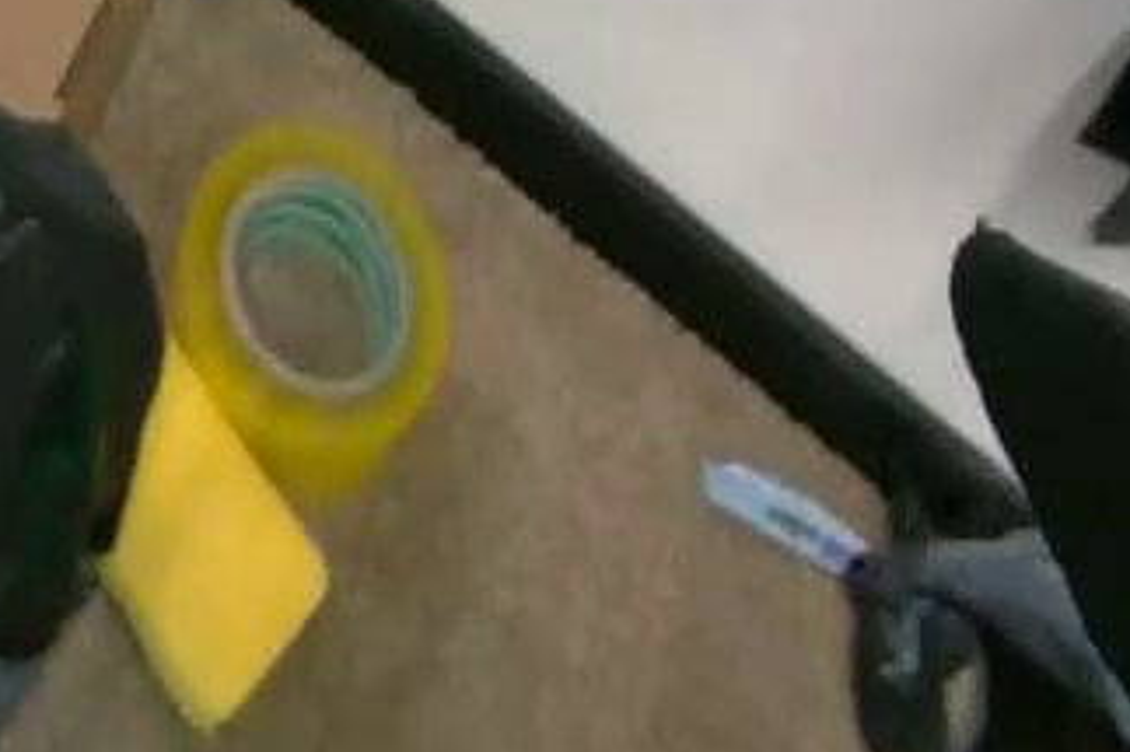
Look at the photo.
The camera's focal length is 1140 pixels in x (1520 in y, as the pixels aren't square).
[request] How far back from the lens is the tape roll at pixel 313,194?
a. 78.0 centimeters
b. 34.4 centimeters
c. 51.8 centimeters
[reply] c
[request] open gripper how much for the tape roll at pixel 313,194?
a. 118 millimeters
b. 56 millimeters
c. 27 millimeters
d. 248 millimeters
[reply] a
